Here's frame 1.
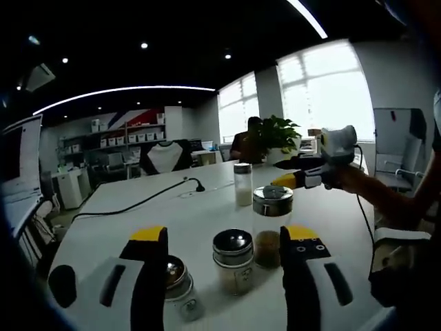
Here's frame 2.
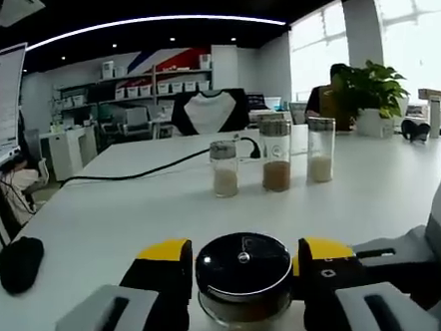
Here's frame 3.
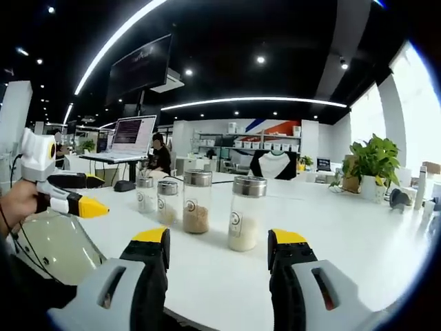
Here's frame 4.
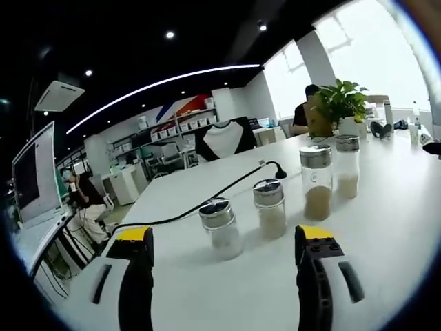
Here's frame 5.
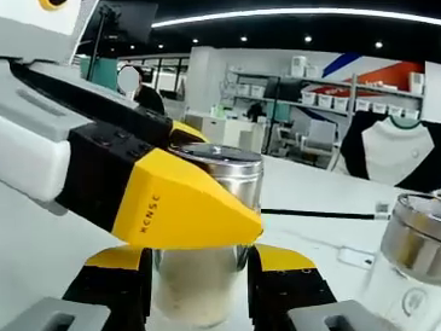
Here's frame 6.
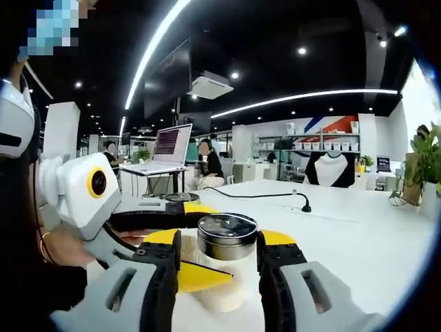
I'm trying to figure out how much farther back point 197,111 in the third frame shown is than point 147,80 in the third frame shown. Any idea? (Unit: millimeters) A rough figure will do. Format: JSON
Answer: {"value_mm": 4828}
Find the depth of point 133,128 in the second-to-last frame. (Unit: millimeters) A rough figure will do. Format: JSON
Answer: {"value_mm": 124}
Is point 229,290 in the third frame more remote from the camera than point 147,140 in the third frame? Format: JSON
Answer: {"value": false}
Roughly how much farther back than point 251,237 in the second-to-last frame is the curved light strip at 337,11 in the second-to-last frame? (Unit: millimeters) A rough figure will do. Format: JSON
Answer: {"value_mm": 2717}
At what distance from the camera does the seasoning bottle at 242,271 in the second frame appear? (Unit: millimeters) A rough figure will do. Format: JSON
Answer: {"value_mm": 87}
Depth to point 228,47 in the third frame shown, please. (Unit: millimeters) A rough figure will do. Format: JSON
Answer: {"value_mm": 2072}
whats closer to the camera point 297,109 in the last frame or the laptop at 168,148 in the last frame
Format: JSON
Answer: {"value": "laptop at 168,148 in the last frame"}
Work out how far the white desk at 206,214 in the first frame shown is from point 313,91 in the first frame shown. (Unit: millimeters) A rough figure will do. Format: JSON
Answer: {"value_mm": 2667}
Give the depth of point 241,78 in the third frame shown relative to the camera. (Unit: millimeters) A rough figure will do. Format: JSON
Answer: {"value_mm": 3201}
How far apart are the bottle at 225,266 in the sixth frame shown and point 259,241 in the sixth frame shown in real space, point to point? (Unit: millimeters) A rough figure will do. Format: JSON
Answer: {"value_mm": 159}
